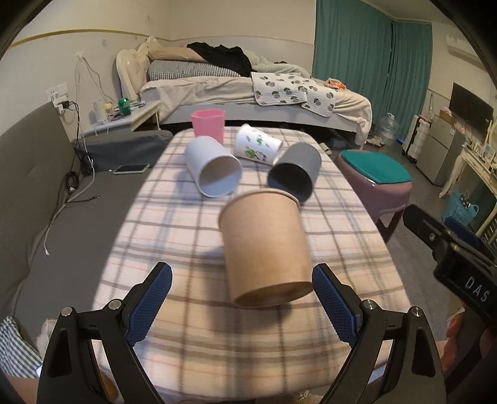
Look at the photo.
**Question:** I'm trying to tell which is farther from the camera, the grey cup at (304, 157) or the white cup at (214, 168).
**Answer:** white cup

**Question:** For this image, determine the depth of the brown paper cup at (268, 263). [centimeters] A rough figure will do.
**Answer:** 13

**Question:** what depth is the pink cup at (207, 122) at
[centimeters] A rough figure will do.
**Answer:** 32

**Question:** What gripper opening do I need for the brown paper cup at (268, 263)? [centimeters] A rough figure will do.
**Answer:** 7

